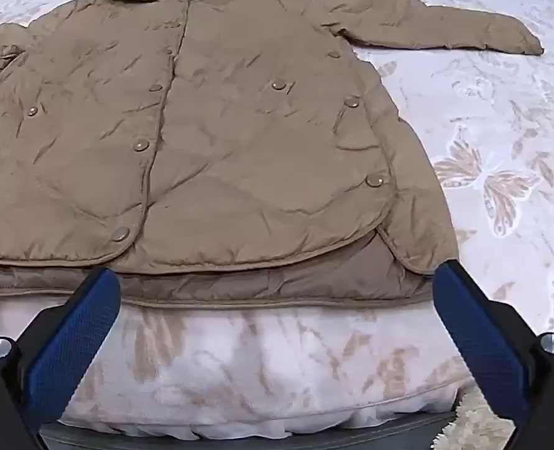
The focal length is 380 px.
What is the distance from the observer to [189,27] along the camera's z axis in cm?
44.2

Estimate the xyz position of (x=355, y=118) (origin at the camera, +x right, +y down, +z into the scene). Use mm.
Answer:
(71, -94, 330)

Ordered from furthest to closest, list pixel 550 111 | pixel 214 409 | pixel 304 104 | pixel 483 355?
pixel 550 111 > pixel 304 104 > pixel 214 409 > pixel 483 355

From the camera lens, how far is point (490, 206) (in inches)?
11.91

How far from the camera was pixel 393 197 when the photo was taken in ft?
0.92

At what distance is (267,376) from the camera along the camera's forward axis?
0.765ft

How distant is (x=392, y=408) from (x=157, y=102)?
12.49 inches

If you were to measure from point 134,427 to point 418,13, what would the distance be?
2.076 feet

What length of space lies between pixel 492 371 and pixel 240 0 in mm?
575

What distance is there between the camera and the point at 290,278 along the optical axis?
24.1 cm

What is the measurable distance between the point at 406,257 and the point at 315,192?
80 millimetres

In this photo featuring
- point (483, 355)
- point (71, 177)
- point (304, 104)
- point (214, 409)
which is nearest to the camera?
point (483, 355)

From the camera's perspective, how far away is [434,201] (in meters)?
0.28

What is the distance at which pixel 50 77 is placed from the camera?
14.22 inches

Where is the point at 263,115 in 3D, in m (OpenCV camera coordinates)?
(-0.012, -0.096, 0.327)

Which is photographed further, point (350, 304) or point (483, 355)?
point (350, 304)

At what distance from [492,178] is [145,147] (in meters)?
0.31

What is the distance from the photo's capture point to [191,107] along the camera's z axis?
0.33m

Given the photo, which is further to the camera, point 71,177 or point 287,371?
point 71,177

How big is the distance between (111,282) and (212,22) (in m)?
0.45

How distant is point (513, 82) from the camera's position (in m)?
0.43

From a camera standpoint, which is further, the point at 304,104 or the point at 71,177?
the point at 304,104

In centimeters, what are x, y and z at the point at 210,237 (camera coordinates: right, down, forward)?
(-4.2, 0.8, 24.4)
